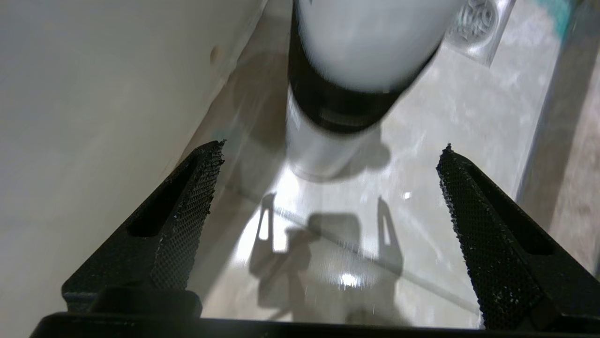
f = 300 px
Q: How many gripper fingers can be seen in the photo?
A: Two gripper fingers can be seen.
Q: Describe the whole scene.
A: A black gripper with two textured fingers is open above a pale tiled surface. Ahead of it stands a white, rounded object with a black band around it, next to a smooth pale surface on the left. A metal drain is partly visible near the top right, and the gripper casts a shadow on the tiles.
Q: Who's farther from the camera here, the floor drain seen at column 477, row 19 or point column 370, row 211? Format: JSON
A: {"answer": "floor drain seen at column 477, row 19"}
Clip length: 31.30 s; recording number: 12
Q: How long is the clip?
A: 31.30 s
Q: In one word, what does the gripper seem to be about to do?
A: Grasping
